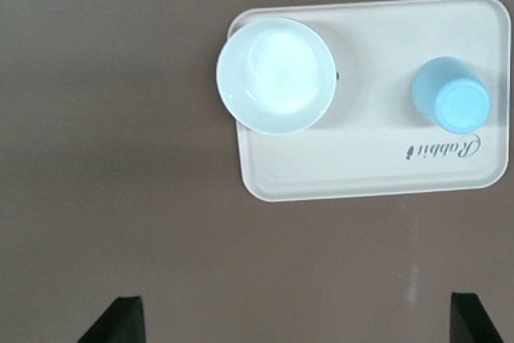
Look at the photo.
If the arm jogs its gripper a bit to the right in the camera image, does that move it away from or toward the light blue cup?
Answer: Toward.
From the wrist camera's view, which side of the light blue cup faces toward the gripper: right or left?
Answer: Left.
Does moving the tray located at <371, 146> to the image centre require decreasing its x-coordinate?
Answer: Yes.
